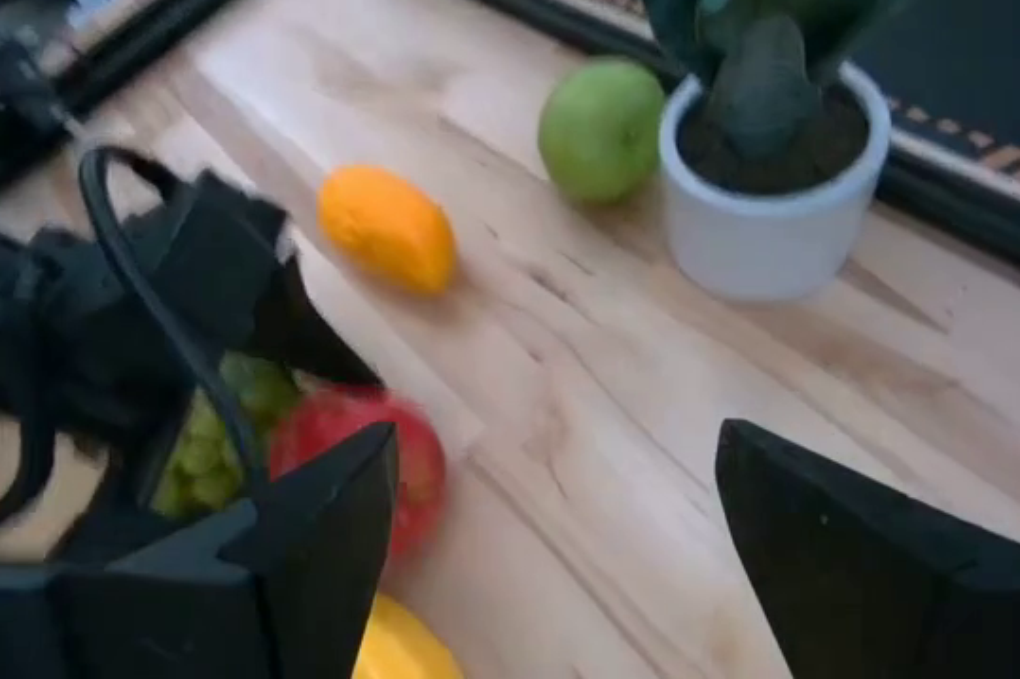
Prompt: If the arm swaps the places of the green apple and the orange-yellow fruit located at (381, 218), which way does the green apple travel in the image, left or right?
Response: Left.

Prompt: To help someone find the orange-yellow fruit located at (381, 218), should I tell them to look left of the green apple in the image?
Response: Yes.

Prompt: If this image were a map with north pointing up, which of the green apple or the orange-yellow fruit located at (381, 218) would lie further north?
Response: The green apple.

